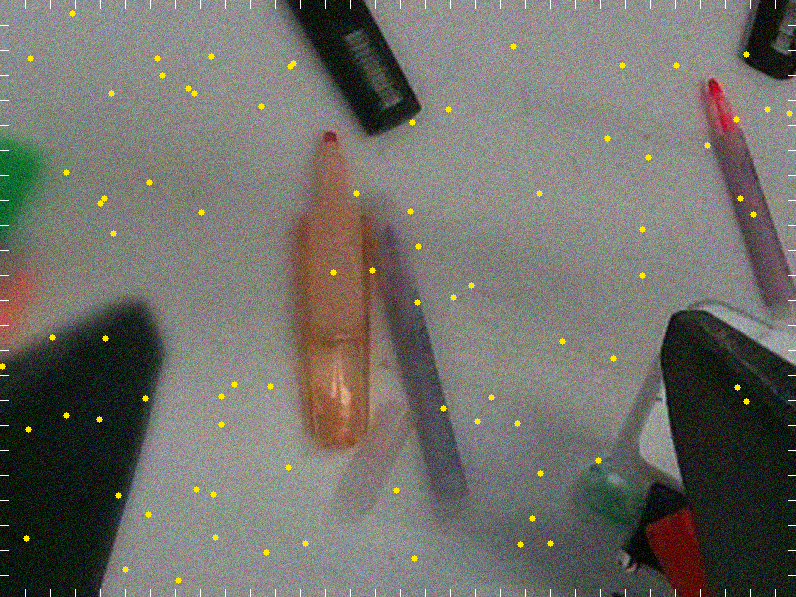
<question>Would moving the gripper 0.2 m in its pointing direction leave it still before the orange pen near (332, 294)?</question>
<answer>no</answer>
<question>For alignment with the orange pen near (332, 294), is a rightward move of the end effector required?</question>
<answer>no</answer>
